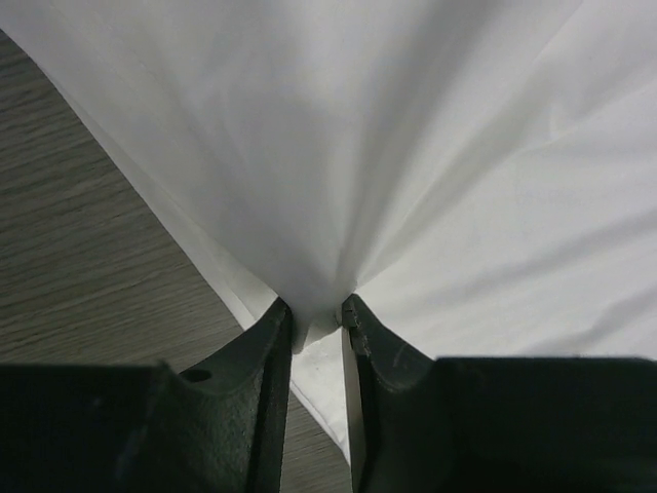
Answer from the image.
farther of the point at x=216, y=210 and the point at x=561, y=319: point at x=561, y=319
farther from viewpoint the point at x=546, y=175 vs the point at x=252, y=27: point at x=546, y=175
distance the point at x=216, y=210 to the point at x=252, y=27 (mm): 58
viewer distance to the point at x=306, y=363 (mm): 192
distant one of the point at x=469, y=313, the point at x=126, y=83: point at x=469, y=313
